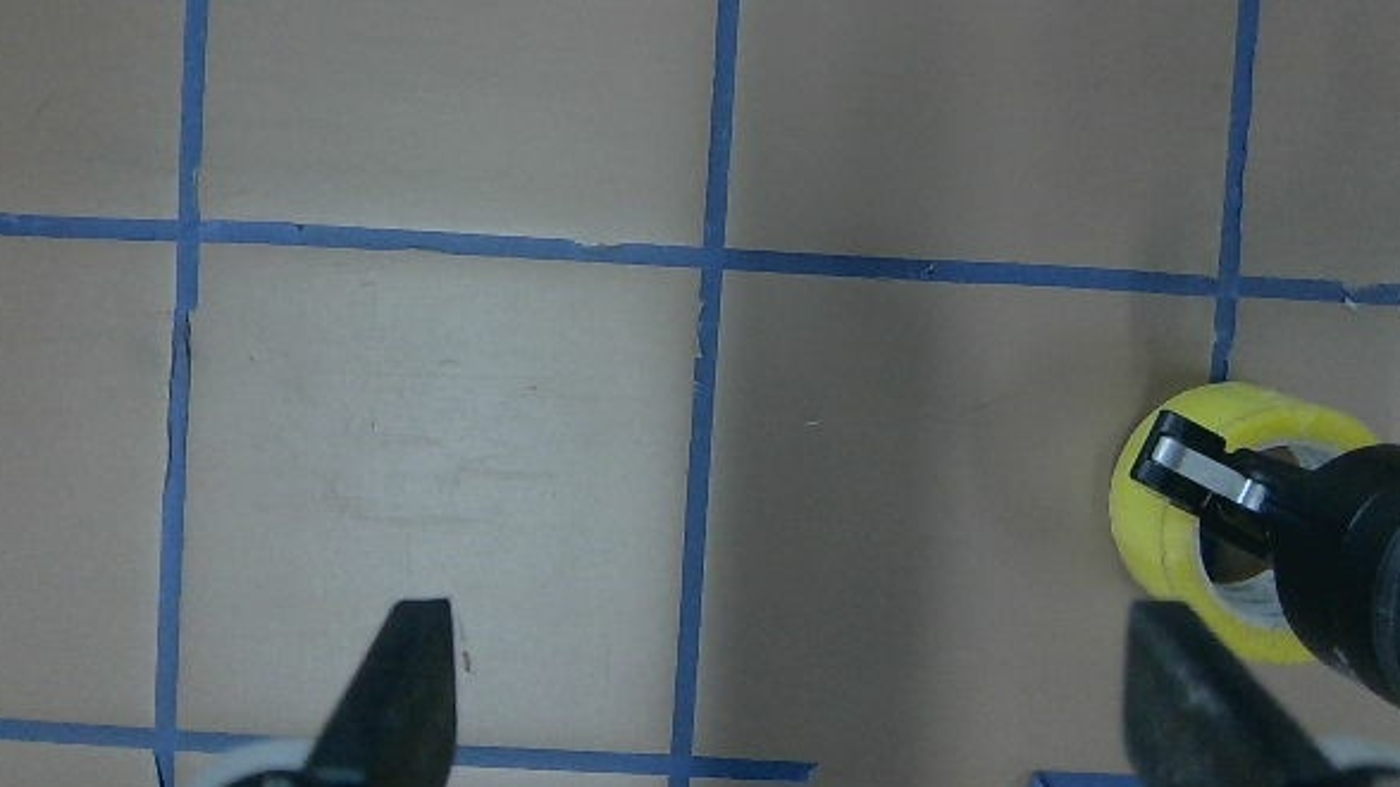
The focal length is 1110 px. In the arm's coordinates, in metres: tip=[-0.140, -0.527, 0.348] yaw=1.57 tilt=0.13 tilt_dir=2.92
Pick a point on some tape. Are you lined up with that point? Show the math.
Tape: pixel (1157, 542)
Where the gripper would land: (708, 369)
Error right in the picture ~ 0.187 m
Error up in the picture ~ -0.073 m
Picture right, in the arm's axes = (cos(yaw), sin(yaw)) = (cos(1.57), sin(1.57)) = (0.001, 1.000)
Picture up, in the arm's axes = (-sin(yaw), cos(yaw)) = (-1.000, 0.001)
Move = error right * picture right + error up * picture up = 0.187 * (0.001, 1.000) + (-0.073) * (-1.000, 0.001) = (0.073, 0.187) m
Goal = tip + move = (-0.140, -0.527) + (0.073, 0.187) = (-0.067, -0.340) m
Distance to move = sqrt(0.073**2 + 0.187**2) = 0.201 m
Lined up (within 0.02 m)? 0.201 >= 0.02, so no
